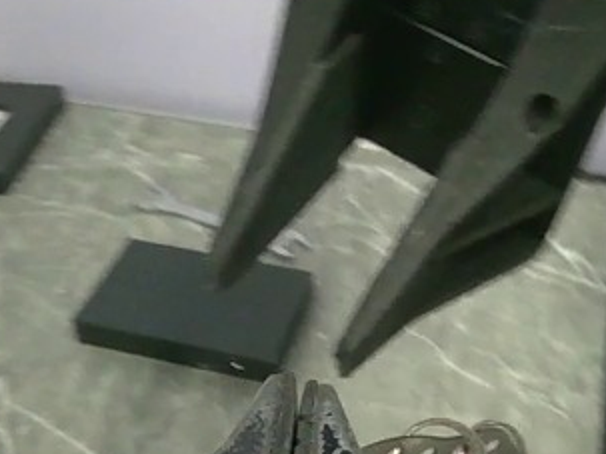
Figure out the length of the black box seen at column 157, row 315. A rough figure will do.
~6 in
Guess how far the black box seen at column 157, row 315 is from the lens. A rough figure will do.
~25 in
